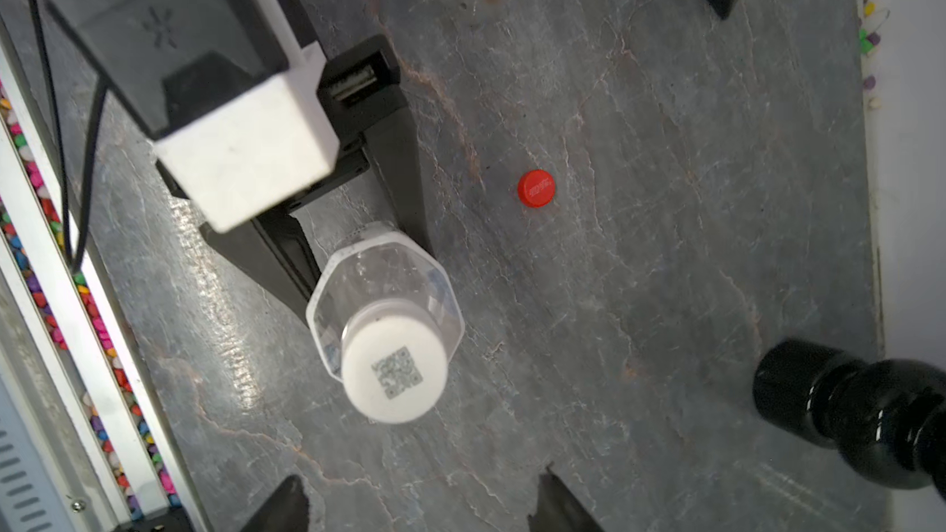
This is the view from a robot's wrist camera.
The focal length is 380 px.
**If the image were mirrored left-to-right, which side would the red cap at (536, 190) be on relative to the shorter bottle at (383, 312), right or left?**
Left

**If the red cap at (536, 190) rolls and bumps the shorter bottle at (383, 312), does the shorter bottle at (383, 312) get pushed left or right as the camera sees it?**
Left

